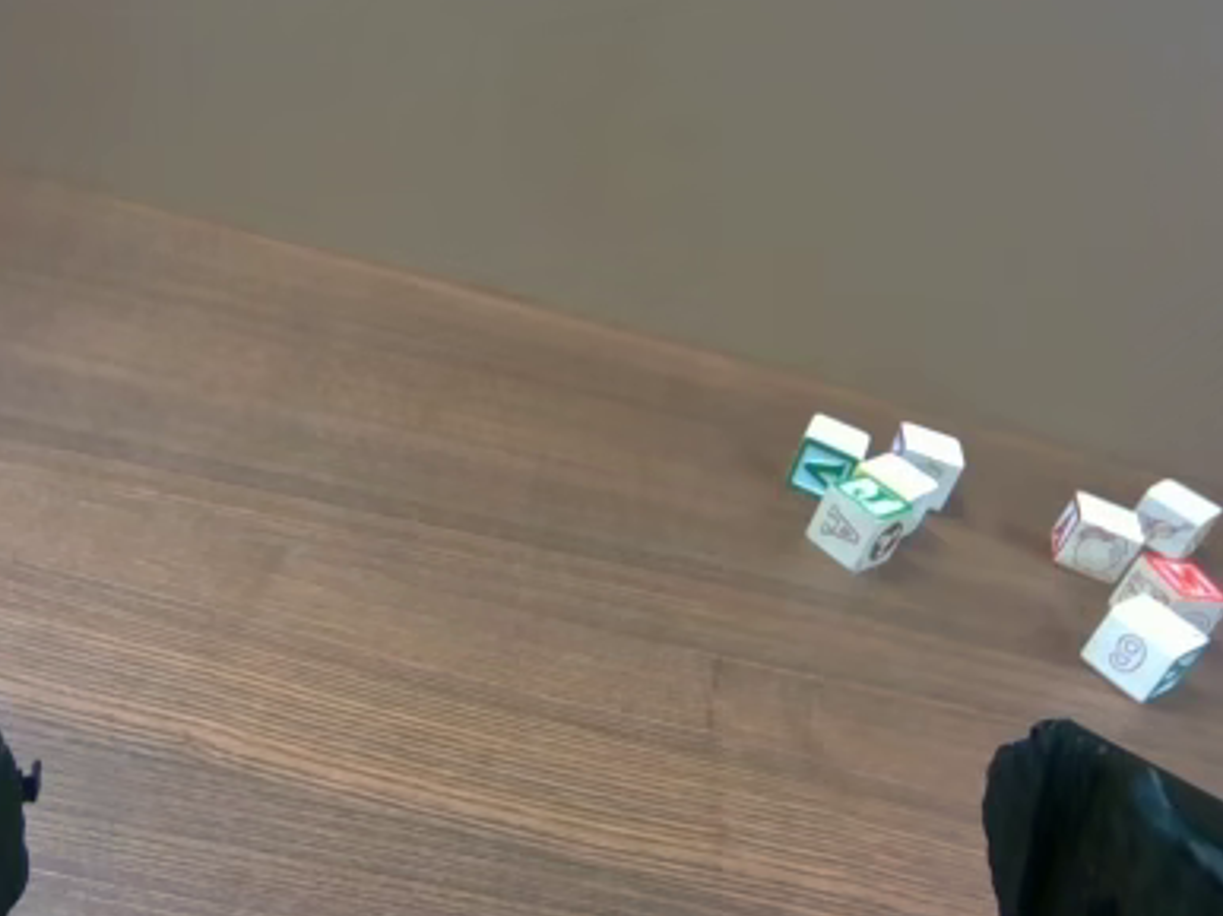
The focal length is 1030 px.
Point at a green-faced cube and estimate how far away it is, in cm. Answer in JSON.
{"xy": [860, 524], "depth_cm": 45.1}
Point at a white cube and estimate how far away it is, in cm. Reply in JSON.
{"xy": [1142, 651], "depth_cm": 41.9}
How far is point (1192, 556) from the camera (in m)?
0.550
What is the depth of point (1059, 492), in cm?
57.4
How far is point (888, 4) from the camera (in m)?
0.527
